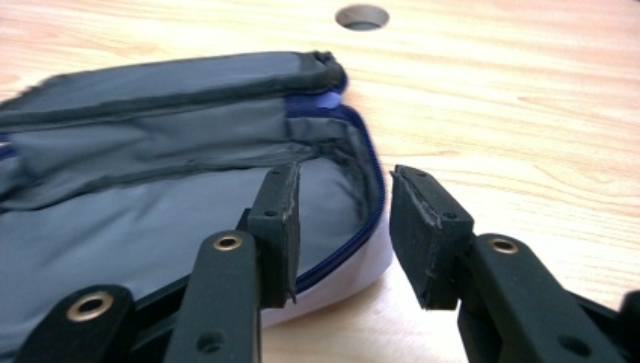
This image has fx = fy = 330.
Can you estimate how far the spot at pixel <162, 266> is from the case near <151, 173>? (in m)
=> 0.064 m.
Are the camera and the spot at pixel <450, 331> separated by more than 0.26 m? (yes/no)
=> No.
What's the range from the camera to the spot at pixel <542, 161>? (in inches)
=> 7.7 in.
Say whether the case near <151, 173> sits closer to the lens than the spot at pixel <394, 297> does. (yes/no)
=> No.
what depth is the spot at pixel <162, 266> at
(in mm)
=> 163 mm.
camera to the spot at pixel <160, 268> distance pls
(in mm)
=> 163 mm.
